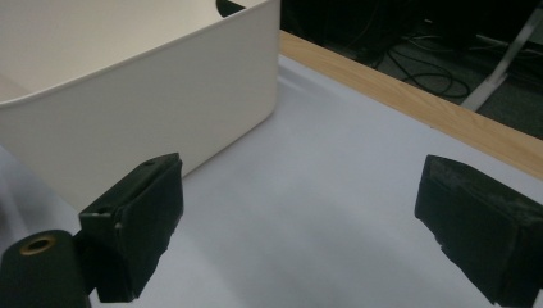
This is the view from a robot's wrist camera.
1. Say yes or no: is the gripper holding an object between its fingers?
No, it's empty.
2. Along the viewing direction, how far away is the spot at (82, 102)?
Approx. 17.0 cm
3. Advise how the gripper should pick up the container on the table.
Put one finger inside and one outside the container, pinch its upper rim and lift slowly to keep it level.
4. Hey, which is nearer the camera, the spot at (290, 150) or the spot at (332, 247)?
The spot at (332, 247)
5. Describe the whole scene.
A cream-coloured open container with rounded corners stands on a pale surface with a wooden edge. Two dark gripper fingers reach in from the left and right, with empty space between them. Beyond the edge, the background is dark, with some loose cables.
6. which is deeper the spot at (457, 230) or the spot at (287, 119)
The spot at (287, 119)
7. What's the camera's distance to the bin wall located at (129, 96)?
Approx. 19.0 cm
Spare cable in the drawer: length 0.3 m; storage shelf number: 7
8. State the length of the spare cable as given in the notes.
0.3 m
